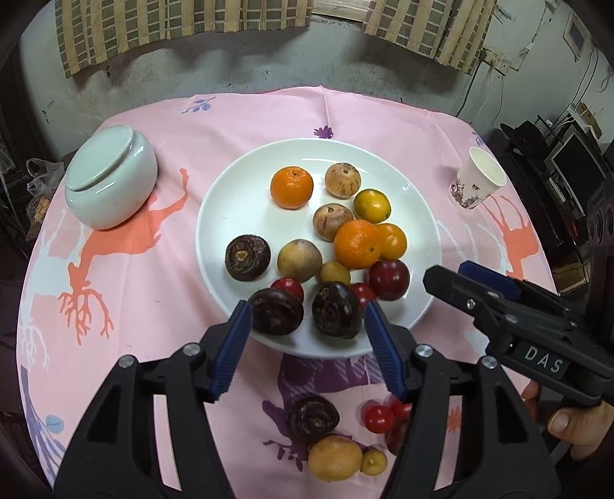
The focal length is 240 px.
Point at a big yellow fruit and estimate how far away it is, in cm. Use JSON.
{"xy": [372, 205], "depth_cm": 23.8}
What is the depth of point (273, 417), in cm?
15.8
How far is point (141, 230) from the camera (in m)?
0.226
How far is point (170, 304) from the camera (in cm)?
19.4
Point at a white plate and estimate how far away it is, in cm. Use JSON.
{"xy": [237, 205], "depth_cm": 24.8}
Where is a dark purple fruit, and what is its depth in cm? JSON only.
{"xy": [278, 311], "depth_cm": 16.3}
